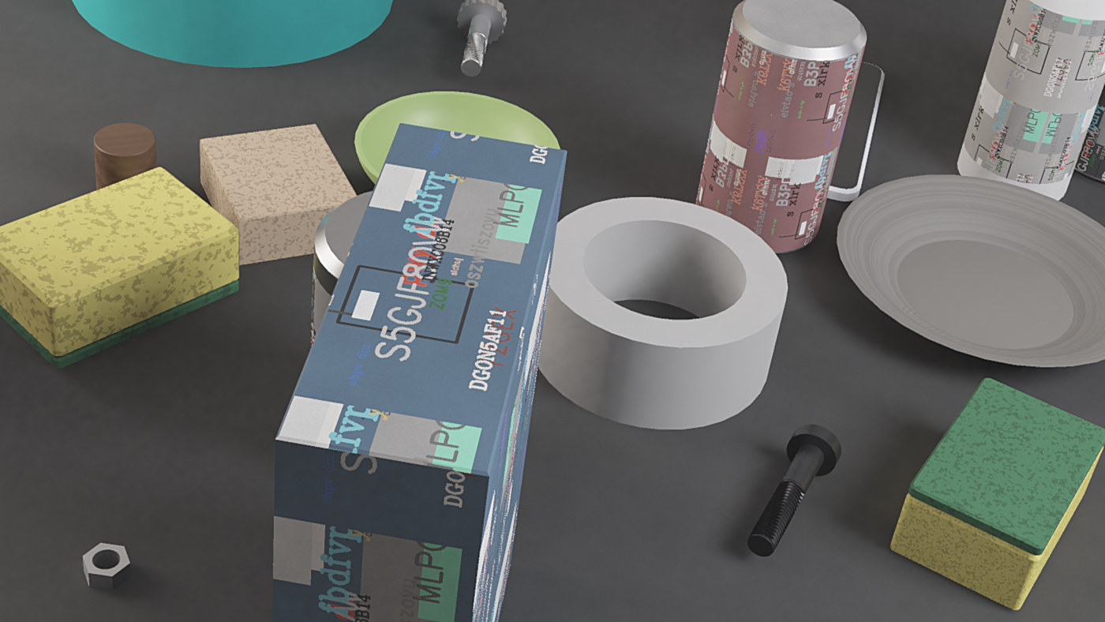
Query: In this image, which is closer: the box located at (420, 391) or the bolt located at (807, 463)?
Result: box
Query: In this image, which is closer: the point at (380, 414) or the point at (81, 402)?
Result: point at (380, 414)
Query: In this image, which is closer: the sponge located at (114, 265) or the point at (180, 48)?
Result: sponge located at (114, 265)
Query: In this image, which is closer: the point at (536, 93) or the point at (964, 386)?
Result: point at (964, 386)
